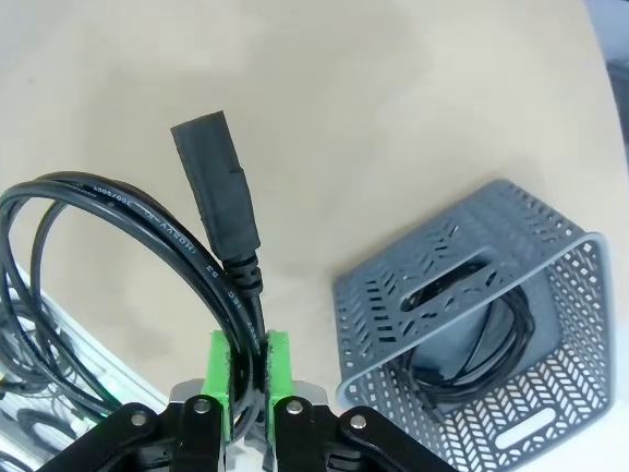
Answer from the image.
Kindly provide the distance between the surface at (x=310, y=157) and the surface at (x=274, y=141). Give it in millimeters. ~31mm
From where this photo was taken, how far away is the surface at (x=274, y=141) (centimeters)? ~30.2cm
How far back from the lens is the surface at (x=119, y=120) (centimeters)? ~27.9cm
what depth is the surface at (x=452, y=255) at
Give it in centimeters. ~29.1cm
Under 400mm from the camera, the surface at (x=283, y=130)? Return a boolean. True
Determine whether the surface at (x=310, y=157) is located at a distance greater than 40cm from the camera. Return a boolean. False
